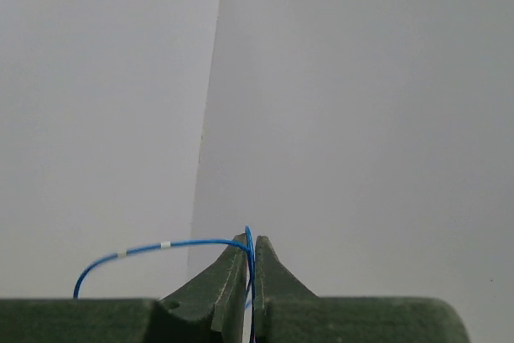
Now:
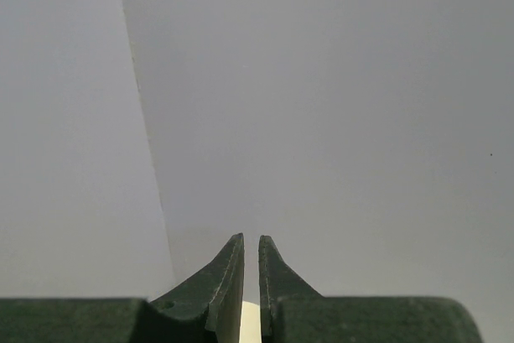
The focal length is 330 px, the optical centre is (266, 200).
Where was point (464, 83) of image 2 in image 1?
[474, 217]
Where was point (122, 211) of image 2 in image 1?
[159, 260]
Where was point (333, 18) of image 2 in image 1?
[374, 145]
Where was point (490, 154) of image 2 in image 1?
[491, 280]
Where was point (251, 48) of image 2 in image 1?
[303, 151]
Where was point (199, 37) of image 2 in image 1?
[263, 134]
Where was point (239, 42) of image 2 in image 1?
[294, 145]
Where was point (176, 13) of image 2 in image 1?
[249, 113]
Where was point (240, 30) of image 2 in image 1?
[297, 136]
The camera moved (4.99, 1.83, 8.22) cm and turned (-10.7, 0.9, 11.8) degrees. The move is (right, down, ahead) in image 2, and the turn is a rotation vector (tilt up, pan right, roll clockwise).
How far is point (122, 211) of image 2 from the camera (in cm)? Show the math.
Match in image 1: (159, 260)
Lens distortion: small
Corrected for the turn = (159, 260) rotated by (10.7, -0.9, -11.8) degrees = (164, 219)
Disparity in x = 164 - 122 = 42 px
Pixels from centre = 164 - 266 = -102 px
Depth = (focal length × move right - pixels from centre × move ahead) / disparity = (330 × 4.99 - (-102) × 8.22) / 42 = (1646.7 - (-838.44)) / 42 = 2485.14 / 42 = 59.2 cm
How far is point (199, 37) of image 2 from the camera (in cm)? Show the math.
Match in image 1: (263, 134)
Lens distortion: small
Corrected for the turn = (263, 134) rotated by (10.7, -0.9, -11.8) degrees = (237, 70)
Disparity in x = 237 - 199 = 38 px
Pixels from centre = 237 - 266 = -29 px
Depth = (focal length × move right - pixels from centre × move ahead) / disparity = (330 × 4.99 - (-29) × 8.22) / 38 = (1646.7 - (-238.38)) / 38 = 1885.08 / 38 = 49.6 cm
